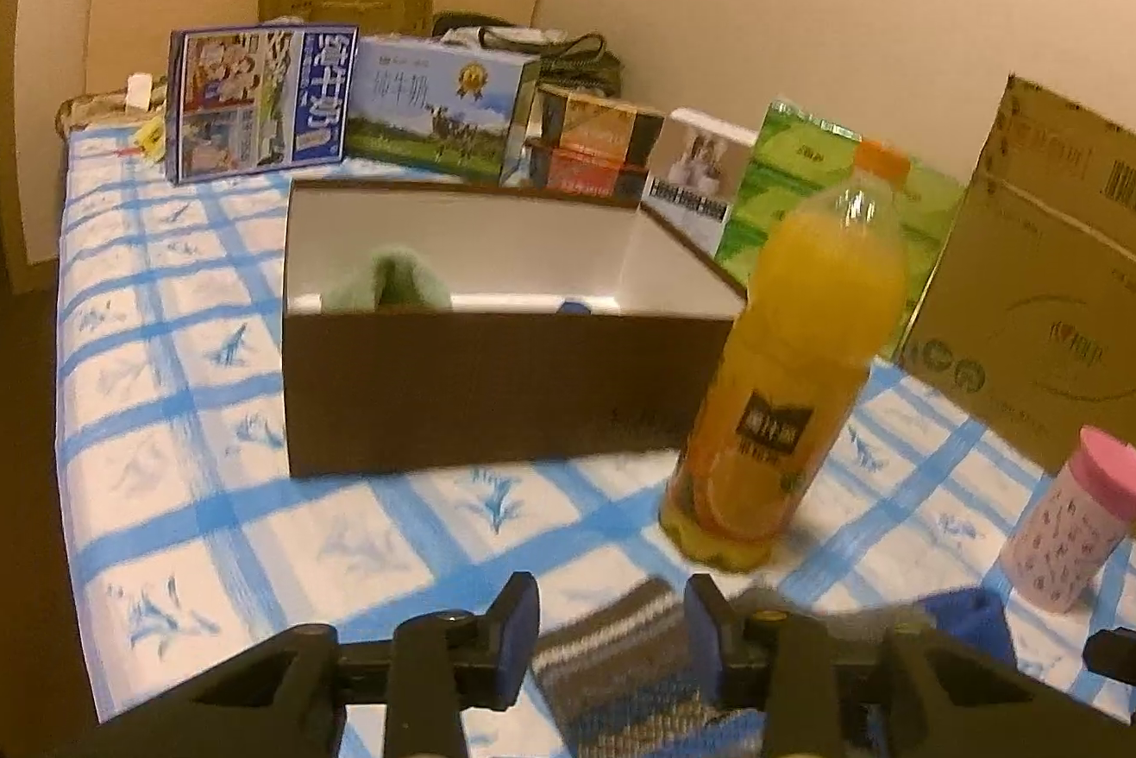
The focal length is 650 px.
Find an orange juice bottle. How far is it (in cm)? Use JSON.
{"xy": [795, 383], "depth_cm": 33.6}
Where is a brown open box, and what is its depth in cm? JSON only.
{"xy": [495, 383], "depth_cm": 38.5}
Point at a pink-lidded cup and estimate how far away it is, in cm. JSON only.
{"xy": [1077, 519], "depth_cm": 41.0}
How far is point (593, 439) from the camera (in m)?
0.45
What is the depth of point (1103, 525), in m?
0.40
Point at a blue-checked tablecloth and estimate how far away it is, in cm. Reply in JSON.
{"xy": [200, 487], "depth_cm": 33.9}
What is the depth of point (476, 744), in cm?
27.2
